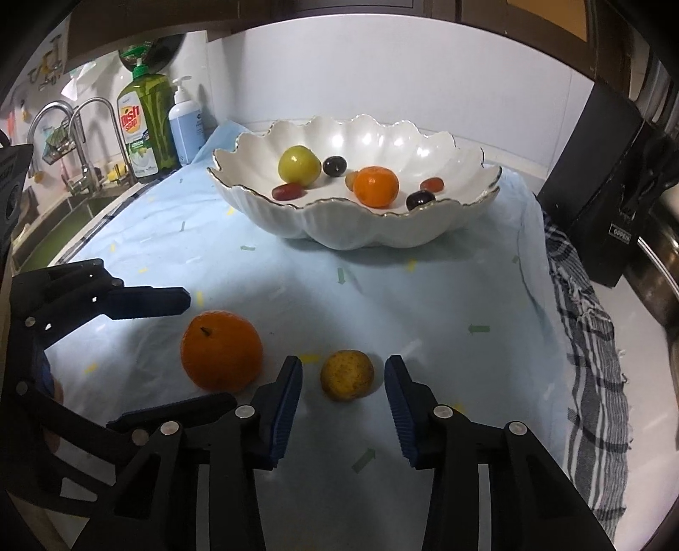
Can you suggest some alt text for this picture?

Black gripper jaws around a small round yellowish-brown item on a blue cloth, with a bowl of fruit behind.

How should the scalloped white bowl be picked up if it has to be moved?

Keep it level, supporting both sides

Figure out whether point (280, 355) or the blue-clothed counter @ (425, 305) is nearer the camera.

point (280, 355)

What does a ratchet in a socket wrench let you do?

It lets you keep turning a fastener one way by swinging the handle back and forth without lifting the tool off.

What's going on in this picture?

On a kitchen counter covered with a light blue cloth, black gripper fingers are on either side of a small yellowish-brown round item, with another gripper by an orange fruit at the left and a white bowl of assorted fruit behind them.

